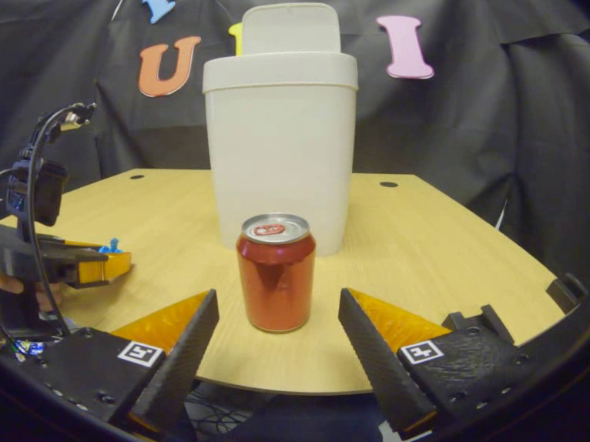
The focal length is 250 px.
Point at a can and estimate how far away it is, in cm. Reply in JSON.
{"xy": [276, 271], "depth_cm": 16.5}
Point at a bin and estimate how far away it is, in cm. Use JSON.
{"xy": [282, 156], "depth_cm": 29.3}
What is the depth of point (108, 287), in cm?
22.7
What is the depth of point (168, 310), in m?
0.110
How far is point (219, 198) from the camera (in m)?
0.328
